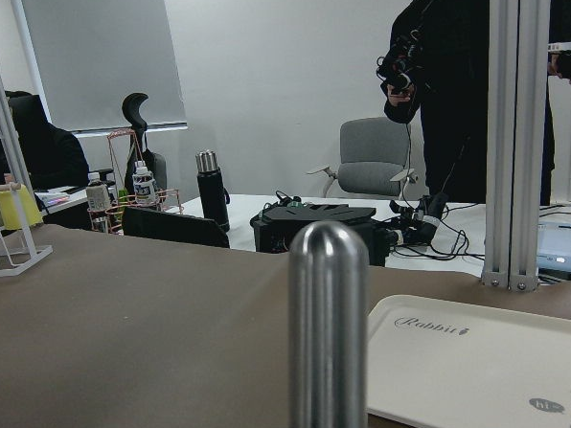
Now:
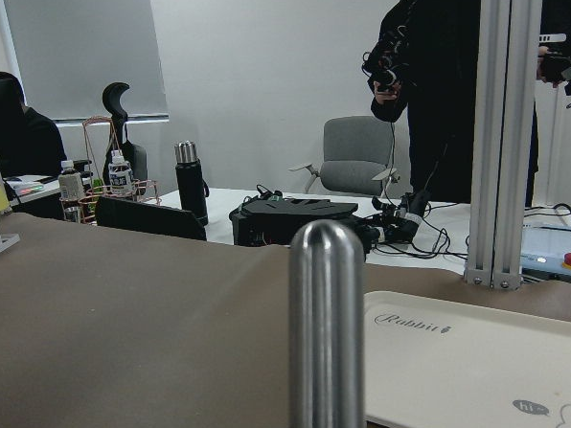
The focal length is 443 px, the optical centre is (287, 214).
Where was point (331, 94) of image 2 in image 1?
[347, 96]
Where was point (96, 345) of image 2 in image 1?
[131, 350]
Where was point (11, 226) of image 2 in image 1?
[43, 237]
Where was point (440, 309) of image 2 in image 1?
[458, 312]
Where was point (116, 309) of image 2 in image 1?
[147, 316]
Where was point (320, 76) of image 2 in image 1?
[335, 79]
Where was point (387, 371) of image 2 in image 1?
[407, 372]
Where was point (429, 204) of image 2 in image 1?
[447, 205]
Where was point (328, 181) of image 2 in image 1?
[345, 183]
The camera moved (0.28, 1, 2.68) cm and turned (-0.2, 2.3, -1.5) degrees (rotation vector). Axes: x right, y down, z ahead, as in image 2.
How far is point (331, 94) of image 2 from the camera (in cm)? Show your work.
In image 1: (347, 96)
Lens distortion: small
Without the rotation = (347, 96) rotated by (0.2, -2.3, 1.5) degrees = (332, 96)
Parallax in y = 96 - 94 = 2 px, too small to triangulate
Depth ≈ 267.2 cm
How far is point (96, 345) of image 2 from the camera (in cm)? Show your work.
In image 1: (131, 350)
Lens distortion: small
Without the rotation = (131, 350) rotated by (0.2, -2.3, 1.5) degrees = (107, 346)
Parallax in x = 107 - 96 = 11 px
Pixels from centre = 107 - 287 = -180 px
Depth = (focal length * move right - pixels from centre * move ahead) / parallax = (443 * 0.28 - (-180) * 2.68) / 11 = (124.04 - (-482.4)) / 11 = 606.44 / 11 = 55.1 cm
